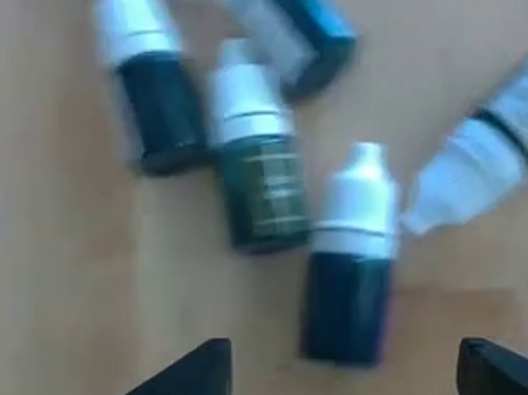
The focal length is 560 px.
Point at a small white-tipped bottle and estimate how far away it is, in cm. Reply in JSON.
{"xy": [354, 242], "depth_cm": 12.1}
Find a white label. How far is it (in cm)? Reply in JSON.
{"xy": [266, 25], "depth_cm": 12.7}
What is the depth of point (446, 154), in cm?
12.1
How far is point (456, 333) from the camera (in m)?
0.13
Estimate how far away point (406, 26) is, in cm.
13.5
